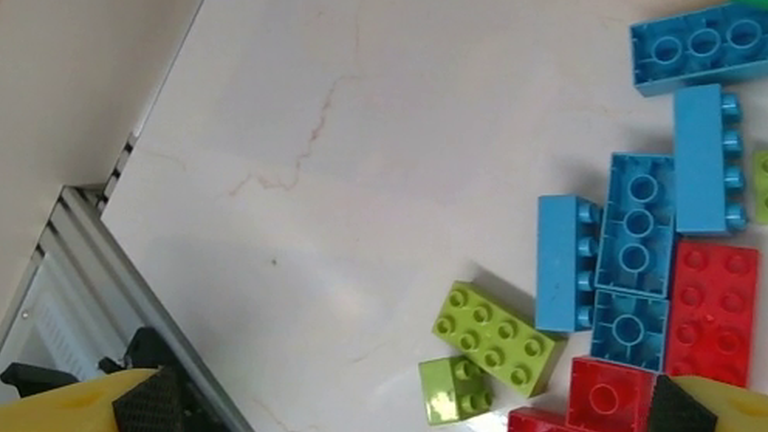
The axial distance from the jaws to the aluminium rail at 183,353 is 28.9 centimetres.
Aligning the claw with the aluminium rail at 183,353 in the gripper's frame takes 17.6 centimetres left and 25.5 centimetres down.
